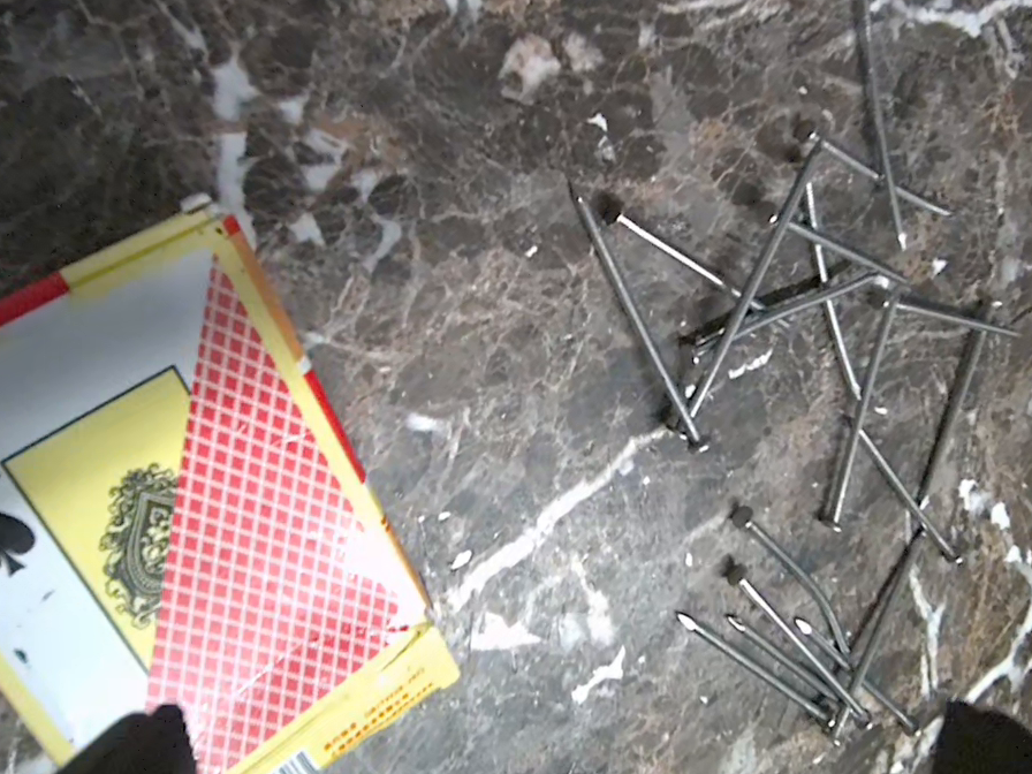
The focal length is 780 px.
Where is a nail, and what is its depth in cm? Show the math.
Position in the image: (590, 220)
Endpoints: (571, 184), (699, 448)
Size in the image = sqrt((699 - 571)**2 + (448 - 184)**2) = 293 px
Actual size ~ 7.8 cm
Depth = focal length * actual size / size in the image = 780 * 7.8 / 293 = 20.8 cm
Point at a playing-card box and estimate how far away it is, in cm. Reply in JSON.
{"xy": [98, 469], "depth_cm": 13.2}
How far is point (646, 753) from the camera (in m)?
0.220
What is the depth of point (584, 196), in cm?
19.5
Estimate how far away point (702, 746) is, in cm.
23.0
